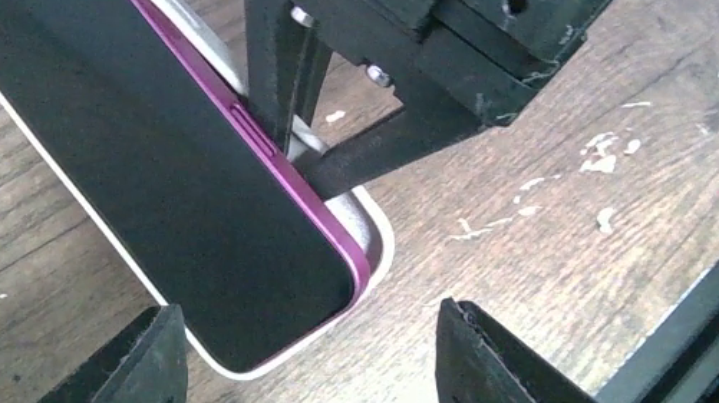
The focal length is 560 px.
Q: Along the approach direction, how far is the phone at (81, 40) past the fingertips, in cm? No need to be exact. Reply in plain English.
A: Around 9 centimetres forward.
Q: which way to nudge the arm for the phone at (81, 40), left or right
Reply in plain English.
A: From what I can see, left.
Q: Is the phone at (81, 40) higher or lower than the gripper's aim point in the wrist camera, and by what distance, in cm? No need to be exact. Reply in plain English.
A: Move 3 centimetres up.
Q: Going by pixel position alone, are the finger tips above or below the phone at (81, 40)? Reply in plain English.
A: In the picture, the finger tips are below the phone at (81, 40).
